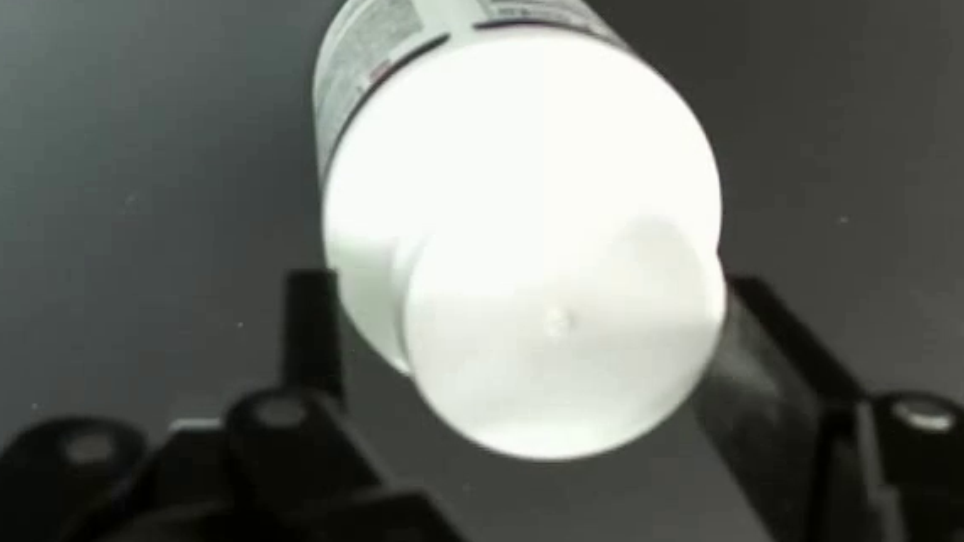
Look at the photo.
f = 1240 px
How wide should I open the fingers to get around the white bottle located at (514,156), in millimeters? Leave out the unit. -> 51
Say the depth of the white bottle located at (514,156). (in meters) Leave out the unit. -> 0.148
